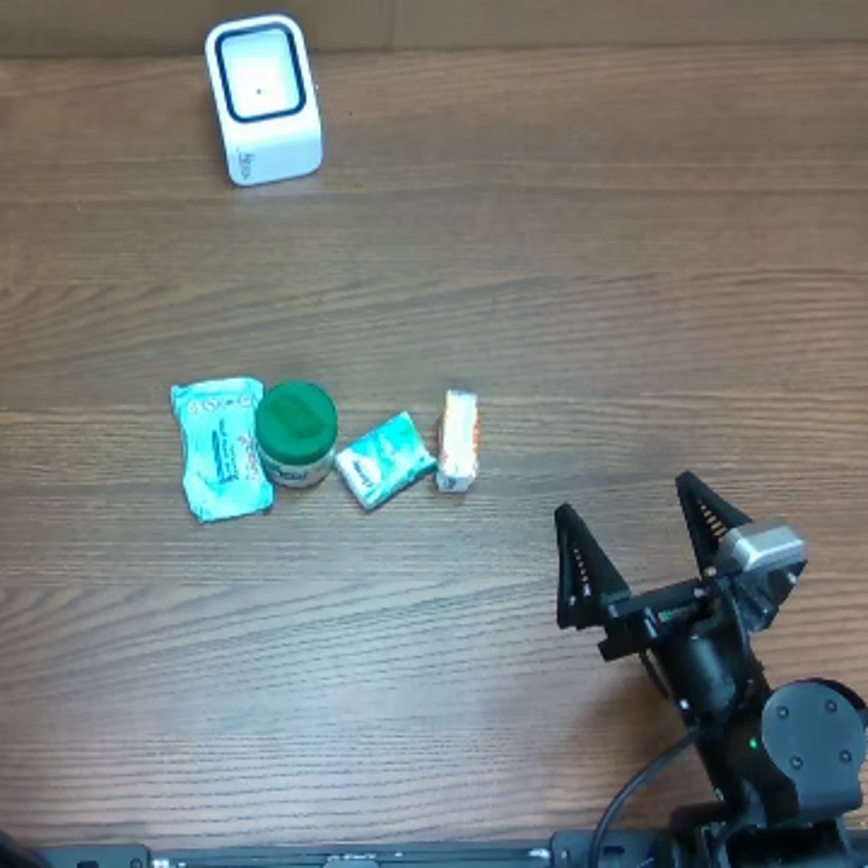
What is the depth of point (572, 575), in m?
0.73
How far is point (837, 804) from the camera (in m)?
0.58
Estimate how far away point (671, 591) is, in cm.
68.2
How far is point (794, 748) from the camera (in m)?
0.59
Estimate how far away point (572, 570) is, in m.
0.73
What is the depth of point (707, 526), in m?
0.76
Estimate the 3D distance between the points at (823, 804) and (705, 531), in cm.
22.2
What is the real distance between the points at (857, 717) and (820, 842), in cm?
9.7
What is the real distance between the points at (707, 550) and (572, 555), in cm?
10.4
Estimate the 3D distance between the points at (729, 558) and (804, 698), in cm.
15.3
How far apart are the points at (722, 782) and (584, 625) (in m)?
0.12
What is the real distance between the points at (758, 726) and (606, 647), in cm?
13.1
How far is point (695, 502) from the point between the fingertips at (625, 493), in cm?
5.3
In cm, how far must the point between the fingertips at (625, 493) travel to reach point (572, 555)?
6.0
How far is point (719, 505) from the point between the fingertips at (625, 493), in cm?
6.1
